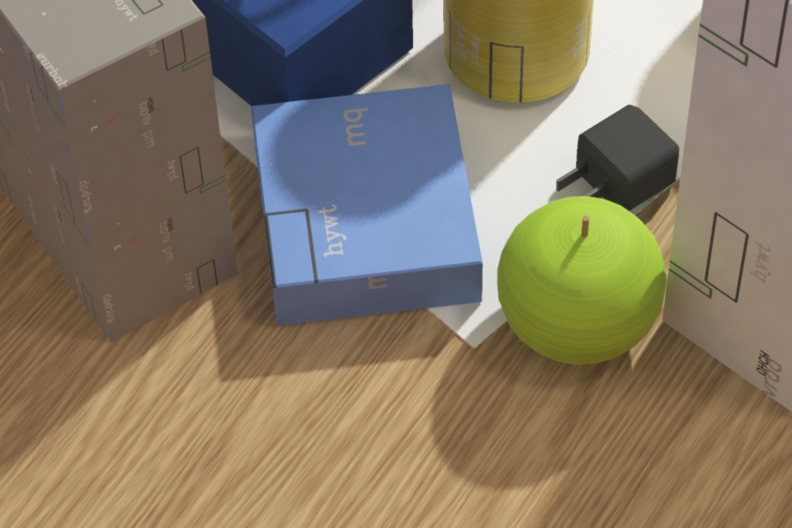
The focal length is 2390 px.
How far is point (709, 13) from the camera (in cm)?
77.6
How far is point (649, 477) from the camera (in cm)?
88.5
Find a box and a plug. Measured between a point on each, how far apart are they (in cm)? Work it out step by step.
Box: pixel (366, 205), depth: about 92.5 cm
Plug: pixel (624, 158), depth: about 94.0 cm
Difference across the image: about 10.3 cm
Depth difference = 94.0 - 92.5 = 1.5 cm
Distance = sqrt(difference across the image^2 + depth difference^2) = sqrt(10.3^2 + 1.5^2) = 10.4 cm
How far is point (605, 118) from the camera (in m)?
0.954
